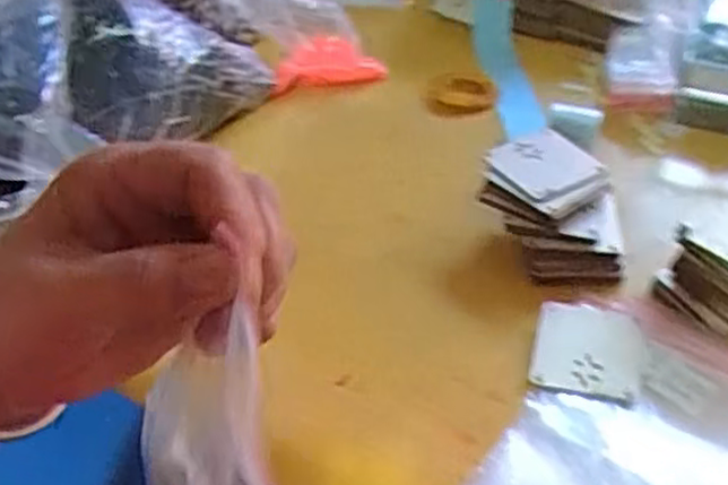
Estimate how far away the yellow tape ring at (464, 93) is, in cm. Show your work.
Opposite edges: (425, 95), (494, 95)
Real size: about 6.6 cm
Size in pixels = 494 - 425 = 69 px
Focal length: about 800 px
Distance = focal length * real size / size in pixels = 800 * 6.6 / 69 = 76.5 cm
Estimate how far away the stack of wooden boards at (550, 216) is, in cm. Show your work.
Opposite edges: (549, 128), (549, 284)
Real size: about 12.0 cm
Size in pixels = 284 - 128 = 156 px
Distance = focal length * real size / size in pixels = 800 * 12.0 / 156 = 61.5 cm
